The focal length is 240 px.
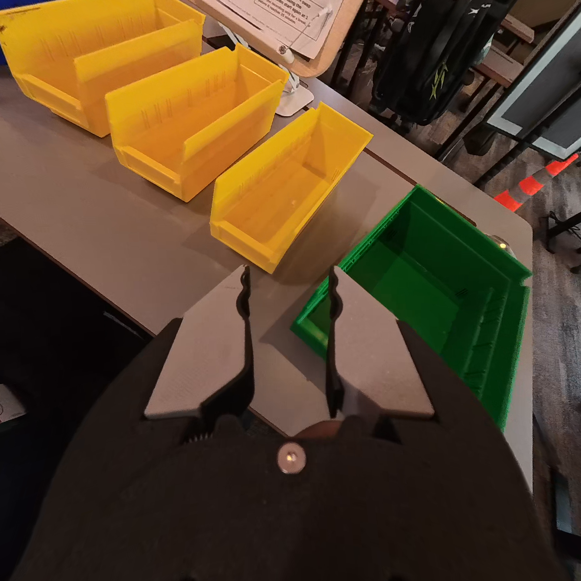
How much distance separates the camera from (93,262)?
0.943 ft

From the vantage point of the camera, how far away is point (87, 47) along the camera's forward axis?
0.37m

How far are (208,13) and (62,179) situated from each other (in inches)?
15.85

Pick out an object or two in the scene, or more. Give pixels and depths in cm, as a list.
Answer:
- empty green bin [418, 292]: 41.4 cm
- grey tabletop [110, 220]: 31.8 cm

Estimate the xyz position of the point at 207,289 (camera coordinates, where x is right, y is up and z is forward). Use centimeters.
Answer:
(-10.7, 0.2, 31.3)

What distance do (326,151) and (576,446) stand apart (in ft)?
6.55

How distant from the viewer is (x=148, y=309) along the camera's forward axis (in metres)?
0.28

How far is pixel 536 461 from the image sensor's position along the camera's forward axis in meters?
1.19

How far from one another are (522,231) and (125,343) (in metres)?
0.94

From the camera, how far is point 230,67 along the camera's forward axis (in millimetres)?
421

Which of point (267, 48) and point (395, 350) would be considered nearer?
point (395, 350)

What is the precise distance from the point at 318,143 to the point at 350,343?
46.6 cm

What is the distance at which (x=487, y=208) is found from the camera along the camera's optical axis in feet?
2.02

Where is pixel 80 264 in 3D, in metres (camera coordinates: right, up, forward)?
(-0.244, 0.031, 0.283)

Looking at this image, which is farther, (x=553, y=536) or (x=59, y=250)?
(x=553, y=536)

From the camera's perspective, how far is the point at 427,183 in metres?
0.59

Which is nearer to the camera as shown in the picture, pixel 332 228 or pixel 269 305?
pixel 269 305

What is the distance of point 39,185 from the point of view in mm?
312
